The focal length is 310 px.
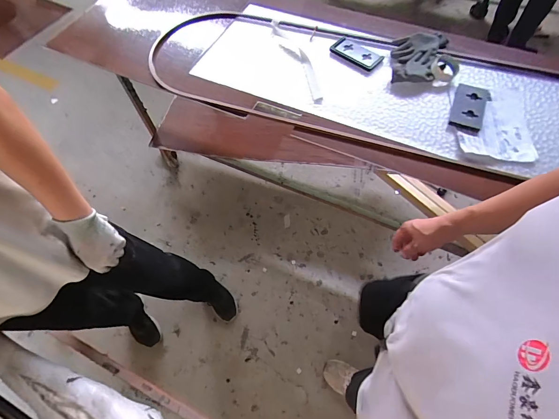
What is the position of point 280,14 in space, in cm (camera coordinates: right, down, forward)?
(0.5, -78.0, 125.2)

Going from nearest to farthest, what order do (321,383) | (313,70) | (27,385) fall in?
(27,385) → (313,70) → (321,383)

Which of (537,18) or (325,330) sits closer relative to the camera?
(325,330)

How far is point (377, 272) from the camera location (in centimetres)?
155.3

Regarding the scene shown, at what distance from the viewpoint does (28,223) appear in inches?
24.08

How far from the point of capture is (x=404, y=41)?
1.117 m

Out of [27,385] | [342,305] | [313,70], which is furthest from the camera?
[342,305]

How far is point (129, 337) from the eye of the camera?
1470 mm

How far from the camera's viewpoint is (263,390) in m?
1.350

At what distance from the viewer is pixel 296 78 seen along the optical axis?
1115mm

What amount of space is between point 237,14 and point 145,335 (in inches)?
57.70

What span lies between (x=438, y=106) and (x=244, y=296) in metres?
1.148

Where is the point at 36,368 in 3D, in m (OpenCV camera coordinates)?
(-0.534, 0.349, 0.688)

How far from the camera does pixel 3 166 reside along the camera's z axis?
0.522 meters

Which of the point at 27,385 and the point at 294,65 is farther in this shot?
the point at 294,65

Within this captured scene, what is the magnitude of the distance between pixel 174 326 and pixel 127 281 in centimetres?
45.6

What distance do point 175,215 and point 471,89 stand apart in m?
1.460

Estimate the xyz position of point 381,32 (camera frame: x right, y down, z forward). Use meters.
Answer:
(0.383, -0.664, 1.173)

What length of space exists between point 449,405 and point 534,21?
2730 mm

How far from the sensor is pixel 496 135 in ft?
3.059

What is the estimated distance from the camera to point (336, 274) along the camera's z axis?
1.563 meters

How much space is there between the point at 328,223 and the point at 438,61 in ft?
2.936

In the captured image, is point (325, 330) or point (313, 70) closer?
point (313, 70)
